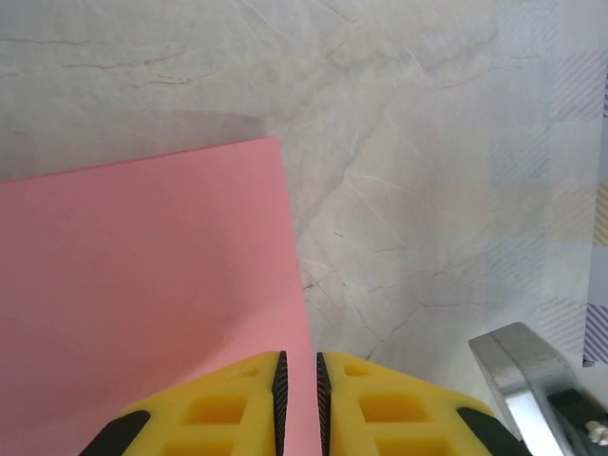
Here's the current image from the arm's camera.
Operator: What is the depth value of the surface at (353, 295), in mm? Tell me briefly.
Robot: The surface at (353, 295) is at a depth of 158 mm.
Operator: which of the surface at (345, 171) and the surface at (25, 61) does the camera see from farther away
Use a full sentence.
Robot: For the surface at (345, 171) versus the surface at (25, 61), the deeper object is the surface at (345, 171).
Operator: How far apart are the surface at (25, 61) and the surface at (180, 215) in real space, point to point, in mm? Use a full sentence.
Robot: The 3D distance between the surface at (25, 61) and the surface at (180, 215) comes to 46 mm.
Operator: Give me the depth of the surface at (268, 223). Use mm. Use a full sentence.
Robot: The estimated depth of the surface at (268, 223) from the camera is 118 mm.
